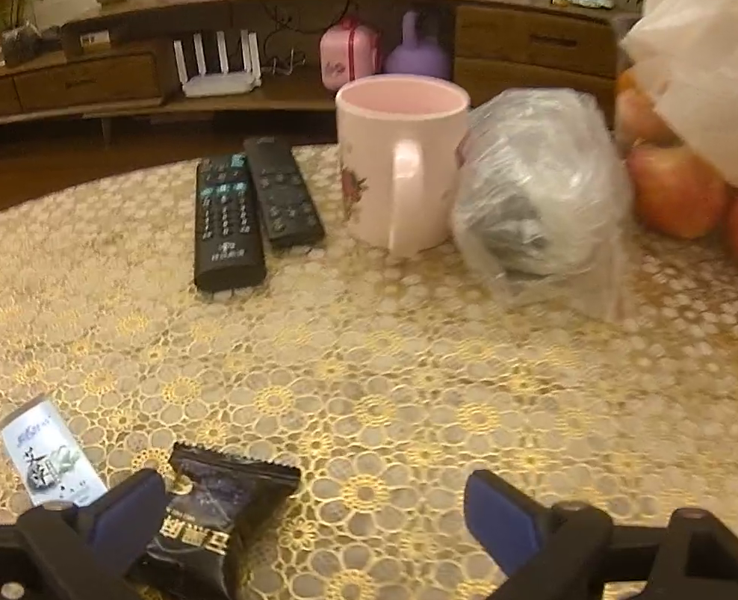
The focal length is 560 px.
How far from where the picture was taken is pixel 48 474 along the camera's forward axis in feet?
0.615

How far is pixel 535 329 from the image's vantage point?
0.304 metres

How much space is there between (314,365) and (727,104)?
0.957ft

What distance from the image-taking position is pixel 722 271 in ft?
1.163

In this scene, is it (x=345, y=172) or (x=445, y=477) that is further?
(x=345, y=172)

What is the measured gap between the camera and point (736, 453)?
0.234m

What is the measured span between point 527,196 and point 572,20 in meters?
1.223

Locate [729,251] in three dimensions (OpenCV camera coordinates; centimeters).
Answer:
(27.8, -4.3, 36.2)

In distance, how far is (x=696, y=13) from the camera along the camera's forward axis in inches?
9.77

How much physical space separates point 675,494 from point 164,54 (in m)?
1.690

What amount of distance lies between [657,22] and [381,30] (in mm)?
1320

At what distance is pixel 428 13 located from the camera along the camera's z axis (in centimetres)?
136.1

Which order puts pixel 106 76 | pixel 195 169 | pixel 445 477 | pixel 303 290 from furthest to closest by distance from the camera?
pixel 106 76
pixel 195 169
pixel 303 290
pixel 445 477

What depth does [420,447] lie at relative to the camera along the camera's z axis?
243 mm

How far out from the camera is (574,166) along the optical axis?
0.298m

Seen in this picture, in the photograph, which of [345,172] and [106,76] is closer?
[345,172]

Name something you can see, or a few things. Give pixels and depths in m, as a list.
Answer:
- black snack packet [211,531]: 0.175 m

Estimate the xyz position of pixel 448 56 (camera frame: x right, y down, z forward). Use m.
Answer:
(0.225, -0.665, 1.407)
